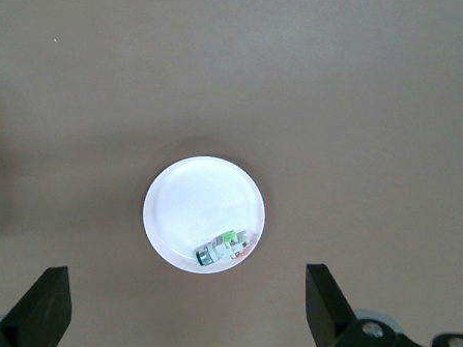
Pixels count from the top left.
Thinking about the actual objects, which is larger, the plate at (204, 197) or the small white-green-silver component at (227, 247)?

the plate

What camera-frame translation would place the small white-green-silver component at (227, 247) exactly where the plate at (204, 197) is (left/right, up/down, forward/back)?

3.4 cm to the left / 7.0 cm up / 2.1 cm forward

